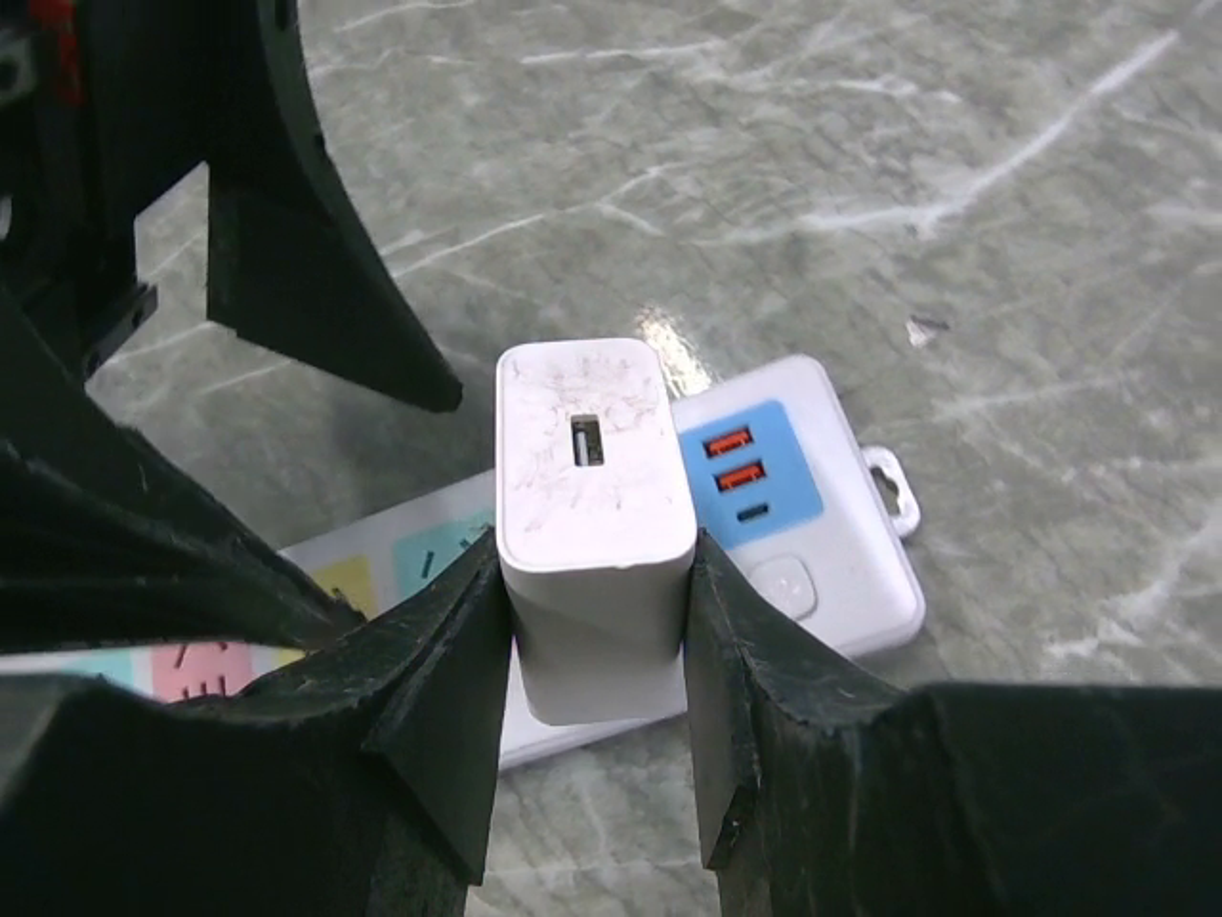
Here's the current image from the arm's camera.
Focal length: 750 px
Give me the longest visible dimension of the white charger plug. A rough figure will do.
approx. 8 cm

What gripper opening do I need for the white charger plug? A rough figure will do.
approx. 3 cm

